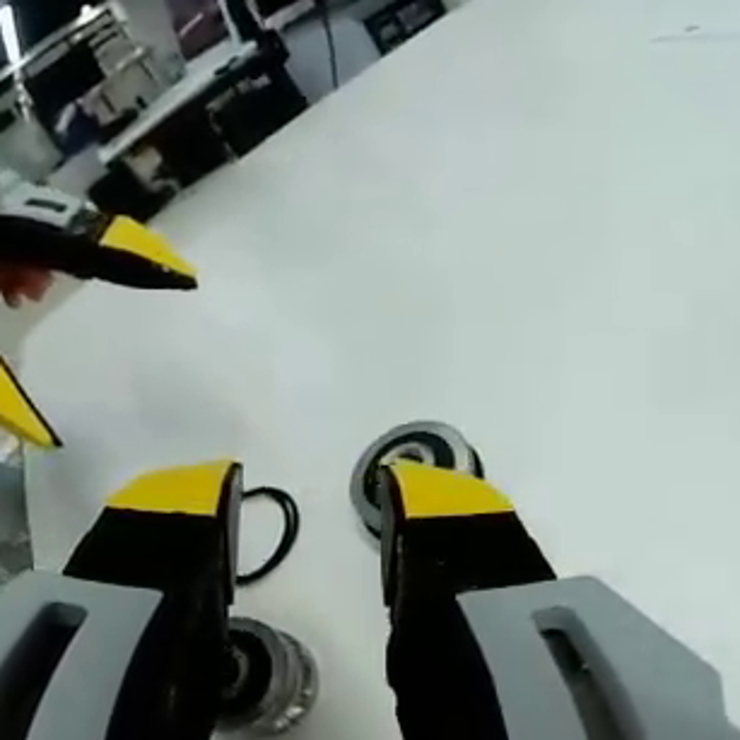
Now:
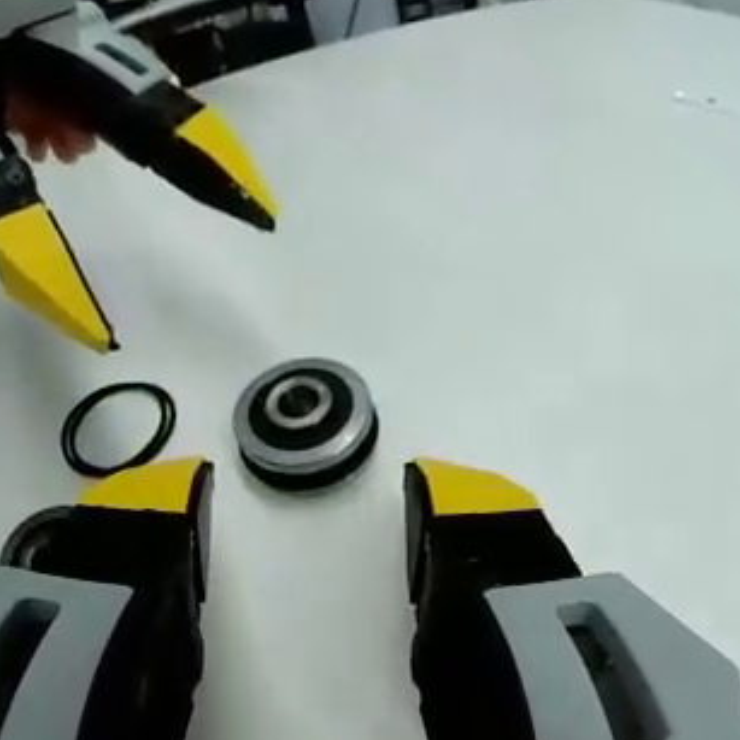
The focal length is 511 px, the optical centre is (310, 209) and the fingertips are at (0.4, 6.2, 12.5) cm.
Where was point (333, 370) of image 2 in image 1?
[429, 429]
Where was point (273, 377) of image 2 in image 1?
[378, 449]
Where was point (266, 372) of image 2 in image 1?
[370, 446]
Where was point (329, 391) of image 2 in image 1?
[430, 450]
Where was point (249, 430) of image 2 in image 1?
[365, 500]
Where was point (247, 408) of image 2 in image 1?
[361, 482]
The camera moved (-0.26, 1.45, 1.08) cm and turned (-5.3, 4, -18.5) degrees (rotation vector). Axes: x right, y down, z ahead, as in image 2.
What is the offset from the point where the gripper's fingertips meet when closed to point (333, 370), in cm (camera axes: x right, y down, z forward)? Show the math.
Match in image 1: (429, 429)
Lens distortion: too large to triangulate
Estimated depth ≈ 15.3 cm
Right of the camera ≈ 0.7 cm
Down from the camera ≈ 5.0 cm
From the fingertips = (right, down, depth) − fingertips = (0.7, 5.0, 15.3) − (0.4, 6.2, 12.5) = (0.3, -1.2, 2.8) cm
If I closed now, would that point be between the fingertips? no
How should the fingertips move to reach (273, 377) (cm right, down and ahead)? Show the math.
Match in image 1: (378, 449)
Lens distortion: too large to triangulate
Estimated depth ≈ 15.5 cm
Right of the camera ≈ -1.2 cm
Down from the camera ≈ 5.3 cm
From the fingertips = (right, down, depth) − fingertips = (-1.2, 5.3, 15.5) − (0.4, 6.2, 12.5) = (-1.6, -0.9, 3.0) cm
If I closed now, would that point be between the fingertips? no
